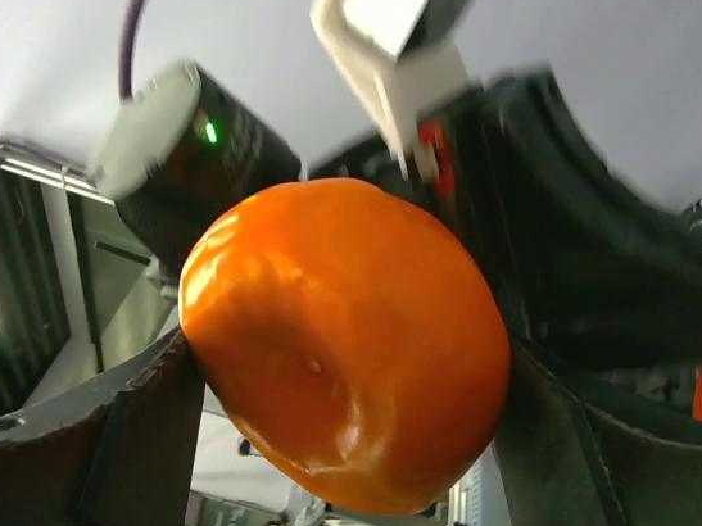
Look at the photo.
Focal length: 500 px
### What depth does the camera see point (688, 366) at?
Looks like 155 mm.

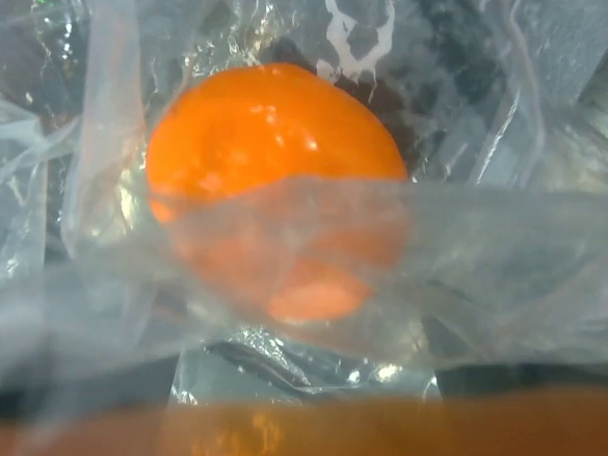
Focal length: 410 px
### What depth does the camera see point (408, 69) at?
Looks like 133 mm.

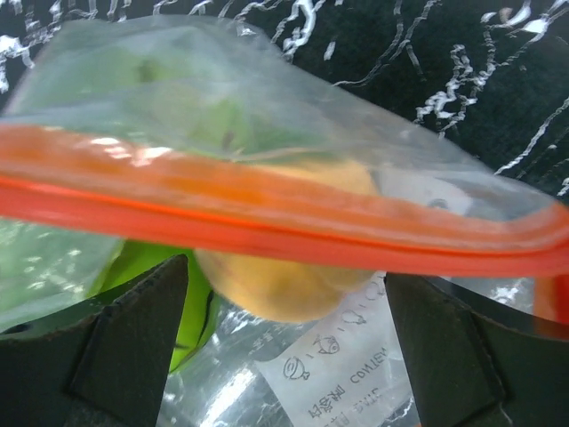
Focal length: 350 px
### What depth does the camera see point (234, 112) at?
Looks like 209 mm.

